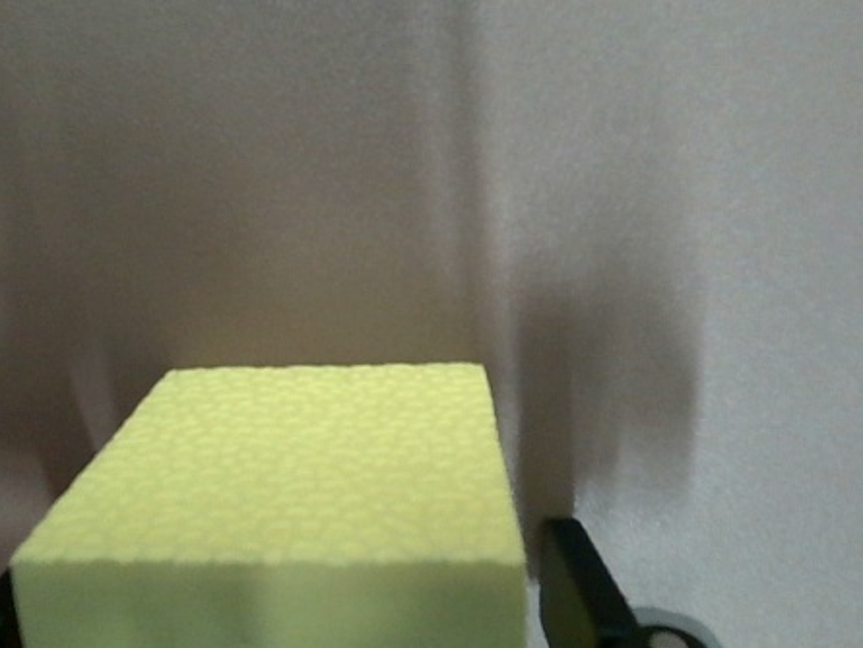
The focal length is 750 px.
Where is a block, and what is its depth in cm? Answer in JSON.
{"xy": [287, 550], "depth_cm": 8.9}
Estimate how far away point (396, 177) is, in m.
0.13
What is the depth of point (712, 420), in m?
0.14
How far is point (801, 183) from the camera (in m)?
0.12
